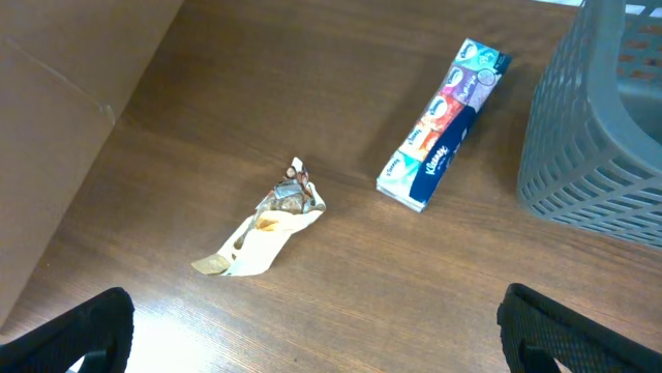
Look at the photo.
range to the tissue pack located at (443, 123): 46.8 centimetres
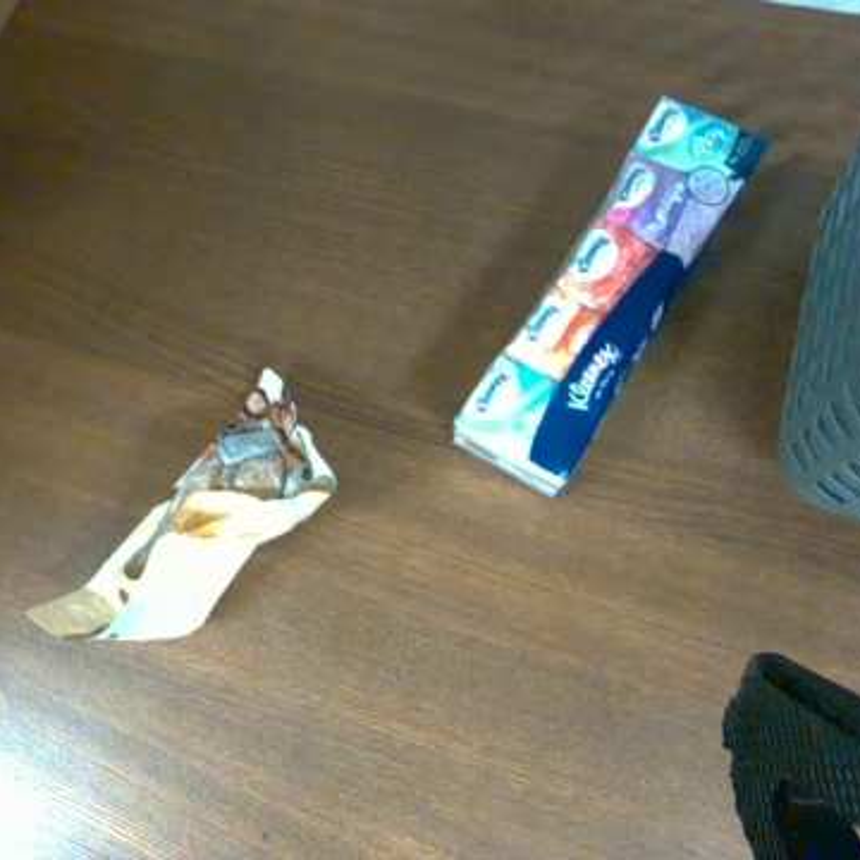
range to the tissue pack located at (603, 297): 46.8 centimetres
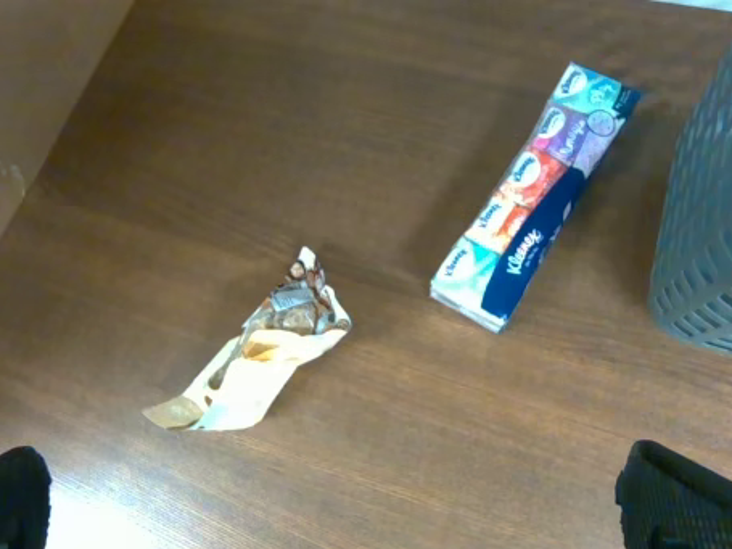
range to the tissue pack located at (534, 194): 46.9 centimetres
